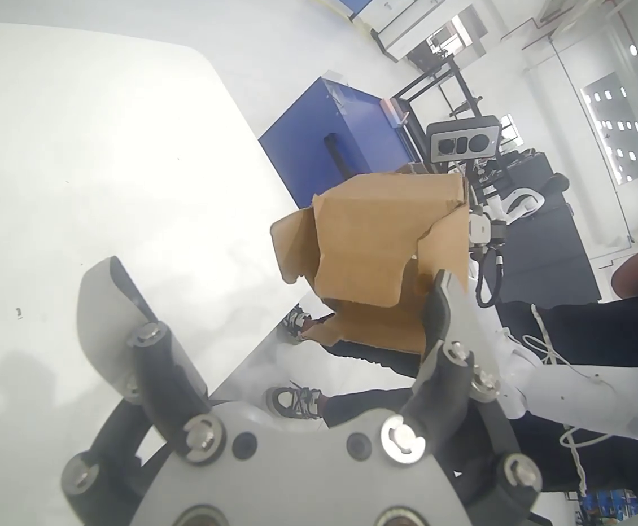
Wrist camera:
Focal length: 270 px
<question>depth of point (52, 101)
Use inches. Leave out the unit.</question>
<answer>12.7</answer>
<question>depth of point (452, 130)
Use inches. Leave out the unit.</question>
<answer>10.4</answer>
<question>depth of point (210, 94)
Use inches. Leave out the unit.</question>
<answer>21.9</answer>
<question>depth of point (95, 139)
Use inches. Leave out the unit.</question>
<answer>13.9</answer>
